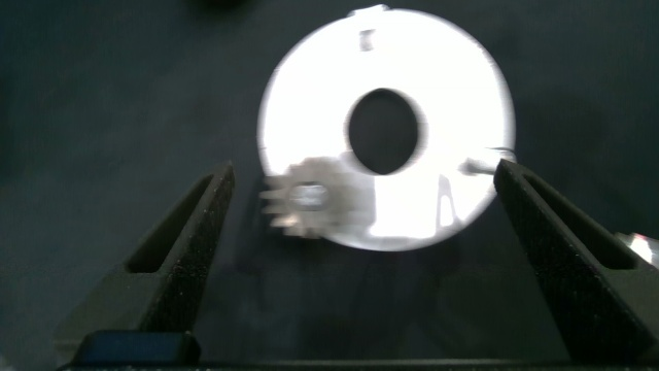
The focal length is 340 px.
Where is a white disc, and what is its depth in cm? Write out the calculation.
Location: (399, 51)
Edge pixels: (307, 37), (474, 219)
Apparent span = sqrt((474 - 307)^2 + (219 - 37)^2) = 247 px
True span: about 14.3 cm
Depth = focal length * true span / apparent span = 340 * 14.3 / 247 = 19.7 cm
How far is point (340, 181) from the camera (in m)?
0.164
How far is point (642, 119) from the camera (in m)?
0.194
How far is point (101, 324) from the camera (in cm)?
6.4
